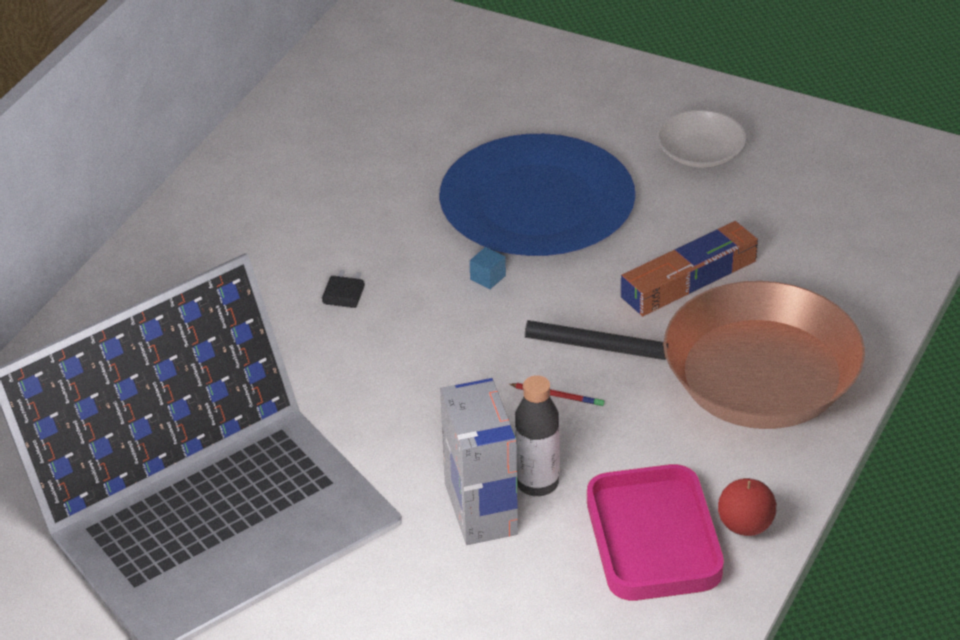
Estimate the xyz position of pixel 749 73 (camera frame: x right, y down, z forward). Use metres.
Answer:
(0.532, -0.486, 4.512)

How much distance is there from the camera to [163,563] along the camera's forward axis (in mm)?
2542

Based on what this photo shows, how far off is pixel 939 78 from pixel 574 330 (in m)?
1.98

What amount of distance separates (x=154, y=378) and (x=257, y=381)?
13.2 cm

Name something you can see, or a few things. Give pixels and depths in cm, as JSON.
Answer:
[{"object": "pencil", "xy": [567, 395], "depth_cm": 273.6}, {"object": "plate", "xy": [537, 194], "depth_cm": 302.9}]

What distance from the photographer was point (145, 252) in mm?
2965

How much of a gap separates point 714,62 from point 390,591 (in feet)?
7.38

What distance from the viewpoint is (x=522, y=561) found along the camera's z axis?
100.36 inches

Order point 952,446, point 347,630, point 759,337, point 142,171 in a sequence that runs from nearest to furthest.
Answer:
point 347,630 → point 759,337 → point 142,171 → point 952,446

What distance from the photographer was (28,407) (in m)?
2.54

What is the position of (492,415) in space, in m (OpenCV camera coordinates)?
(0.014, 0.105, 2.502)

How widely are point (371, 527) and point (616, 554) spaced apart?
10.91 inches

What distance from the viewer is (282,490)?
8.601 feet

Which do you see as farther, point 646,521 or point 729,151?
point 729,151

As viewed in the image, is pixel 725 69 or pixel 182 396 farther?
pixel 725 69

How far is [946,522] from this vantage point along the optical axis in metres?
3.60

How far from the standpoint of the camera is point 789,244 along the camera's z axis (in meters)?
2.95

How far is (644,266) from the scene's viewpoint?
286.1 cm
